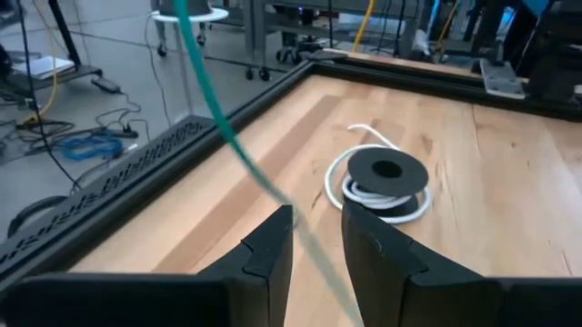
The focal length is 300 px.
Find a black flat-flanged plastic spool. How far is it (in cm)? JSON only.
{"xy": [388, 173], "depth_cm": 26.2}
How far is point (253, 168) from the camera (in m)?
0.29
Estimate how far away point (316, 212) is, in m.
0.26
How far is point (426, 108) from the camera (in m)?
0.43
